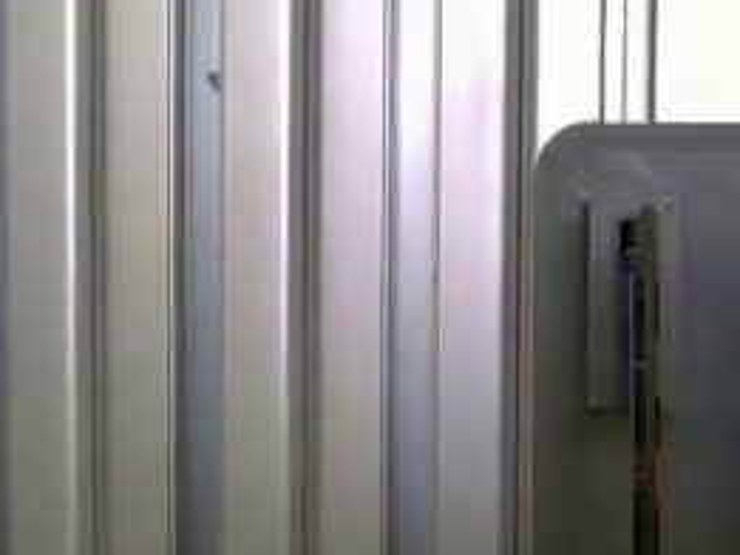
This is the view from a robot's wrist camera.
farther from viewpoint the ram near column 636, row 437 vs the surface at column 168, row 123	the surface at column 168, row 123
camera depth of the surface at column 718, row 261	19.4 centimetres
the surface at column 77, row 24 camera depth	21.9 centimetres
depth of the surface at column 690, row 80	20.1 centimetres
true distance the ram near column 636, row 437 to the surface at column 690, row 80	6.6 centimetres
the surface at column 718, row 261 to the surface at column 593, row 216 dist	2.6 centimetres
